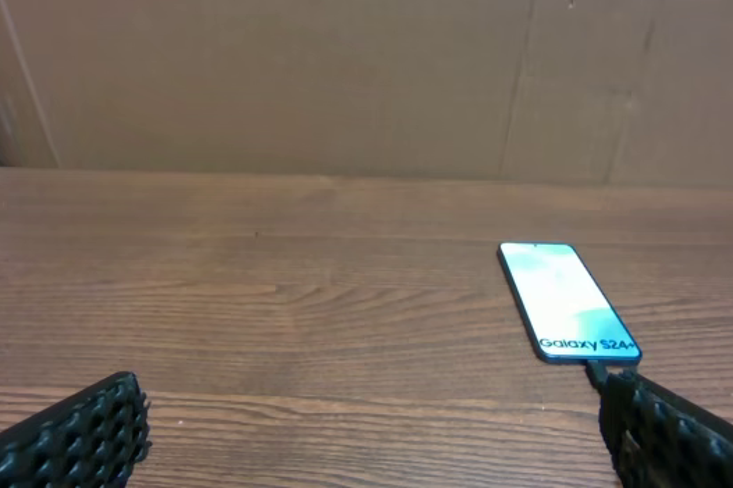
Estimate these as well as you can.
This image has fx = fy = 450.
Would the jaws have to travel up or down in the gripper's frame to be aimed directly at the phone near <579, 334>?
down
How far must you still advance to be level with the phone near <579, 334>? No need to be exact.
roughly 8 in
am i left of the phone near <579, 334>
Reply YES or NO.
YES
